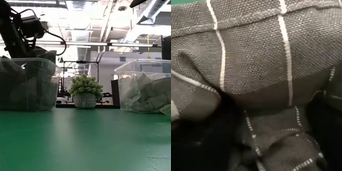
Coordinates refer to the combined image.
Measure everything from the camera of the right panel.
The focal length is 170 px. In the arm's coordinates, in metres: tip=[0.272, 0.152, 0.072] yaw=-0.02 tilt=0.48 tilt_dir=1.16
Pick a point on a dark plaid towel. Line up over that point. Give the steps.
Dark plaid towel: pixel (285, 62)
Going straight down, the gripper lands at: (271, 108)
Offset right in the image ≈ -0.006 m (measured in the arm's xy plane; from this camera angle, the point appears right of the landing spot)
Offset up in the image ≈ 0.022 m
Image right, in the arm's axes = (cos(yaw), sin(yaw)) = (cos(-0.02), sin(-0.02)) = (1.000, -0.020)
Image up, in the arm's axes = (-sin(yaw), cos(yaw)) = (0.020, 1.000)
Move = offset right * image right + offset up * image up = -0.006 * (1.000, -0.020) + 0.022 * (0.020, 1.000) = (-0.006, 0.022) m
New position = tip + move = (0.272, 0.152) + (-0.006, 0.022) = (0.266, 0.174) m
Distance to move = sqrt((-0.006)^2 + 0.022^2) = 0.023 m
Lined up already (within 0.02 m)? 0.023 >= 0.02, so no
